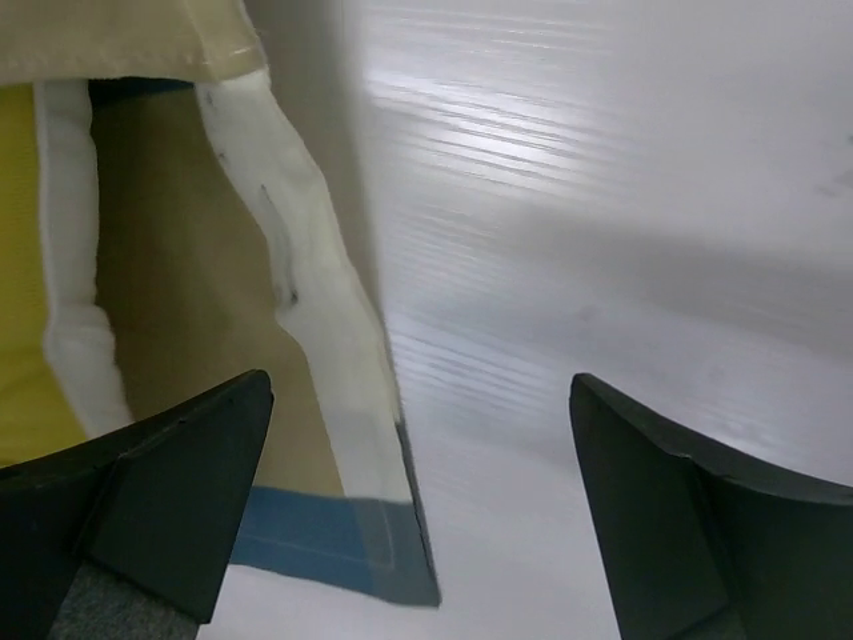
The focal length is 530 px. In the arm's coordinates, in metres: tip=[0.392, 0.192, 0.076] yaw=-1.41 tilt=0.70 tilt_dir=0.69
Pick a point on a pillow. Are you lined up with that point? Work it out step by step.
Pillow: pixel (60, 383)
Going straight down, the gripper lands at: (481, 329)
Gap right in the picture ~ -0.121 m
Gap up in the picture ~ -0.011 m
Picture right, in the arm's axes = (cos(yaw), sin(yaw)) = (cos(-1.41), sin(-1.41)) = (0.160, -0.987)
Picture up, in the arm's axes = (-sin(yaw), cos(yaw)) = (0.987, 0.160)
Move = gap right * picture right + gap up * picture up = -0.121 * (0.160, -0.987) + (-0.011) * (0.987, 0.160) = (-0.030, 0.118) m
Target = tip + move = (0.392, 0.192) + (-0.030, 0.118) = (0.362, 0.310) m
Distance to move = sqrt((-0.030)**2 + 0.118**2) = 0.122 m
Lined up (within 0.02 m)? 0.122 >= 0.02, so no
